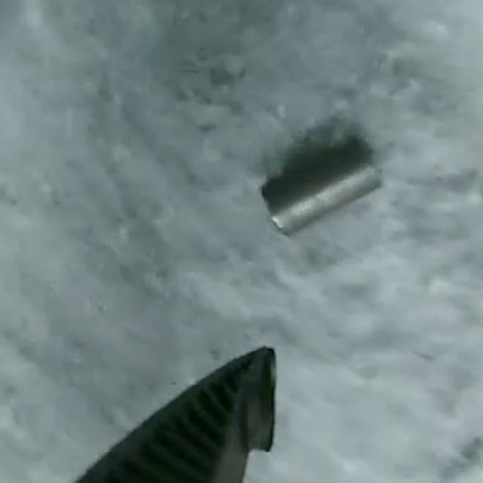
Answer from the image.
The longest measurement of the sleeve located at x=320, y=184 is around 3.9 cm.
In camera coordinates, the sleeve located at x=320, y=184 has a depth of 19.0 cm.
